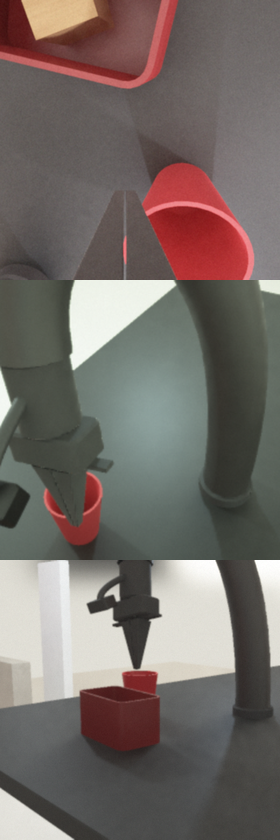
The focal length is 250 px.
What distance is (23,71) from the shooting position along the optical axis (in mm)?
240

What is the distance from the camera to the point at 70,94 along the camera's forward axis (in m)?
0.240

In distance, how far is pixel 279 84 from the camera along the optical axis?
0.214 meters

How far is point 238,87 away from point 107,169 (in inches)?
5.75

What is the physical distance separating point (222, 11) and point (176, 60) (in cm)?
5.1

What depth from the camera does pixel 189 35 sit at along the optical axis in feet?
0.696

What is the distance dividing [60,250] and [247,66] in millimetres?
282

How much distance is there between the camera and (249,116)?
0.735 ft

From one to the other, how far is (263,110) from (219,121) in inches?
1.48

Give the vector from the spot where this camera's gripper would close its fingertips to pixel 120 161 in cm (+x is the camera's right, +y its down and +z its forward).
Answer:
(-1.2, -0.9, 11.7)

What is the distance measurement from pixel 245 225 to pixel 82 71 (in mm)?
215

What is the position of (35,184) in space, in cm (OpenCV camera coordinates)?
(-11.7, 5.1, 27.5)

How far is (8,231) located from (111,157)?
0.169m

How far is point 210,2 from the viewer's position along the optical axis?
0.668ft

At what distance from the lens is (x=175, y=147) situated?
24.1 cm

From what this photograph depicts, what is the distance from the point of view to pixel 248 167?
0.237 m

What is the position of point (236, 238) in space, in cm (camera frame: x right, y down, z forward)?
(6.6, 6.7, 17.3)

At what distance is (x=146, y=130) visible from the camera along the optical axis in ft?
0.787

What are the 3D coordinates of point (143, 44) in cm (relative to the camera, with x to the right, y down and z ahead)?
(0.3, -8.2, 21.6)
